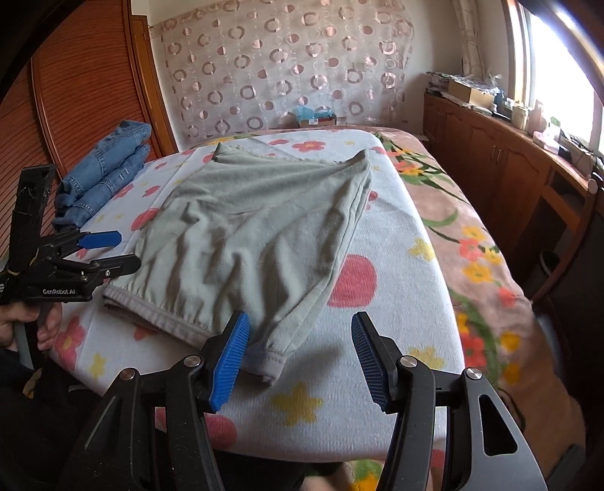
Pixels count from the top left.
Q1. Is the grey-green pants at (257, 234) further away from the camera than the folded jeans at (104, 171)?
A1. No

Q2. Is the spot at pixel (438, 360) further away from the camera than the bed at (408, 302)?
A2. No

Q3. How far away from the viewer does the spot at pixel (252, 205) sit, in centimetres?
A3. 24.7 centimetres.

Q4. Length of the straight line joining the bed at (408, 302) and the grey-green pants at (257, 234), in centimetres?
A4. Around 13.9 centimetres.

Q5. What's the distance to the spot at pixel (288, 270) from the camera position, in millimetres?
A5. 177 millimetres, roughly.

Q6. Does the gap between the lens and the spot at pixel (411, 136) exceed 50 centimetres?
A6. Yes

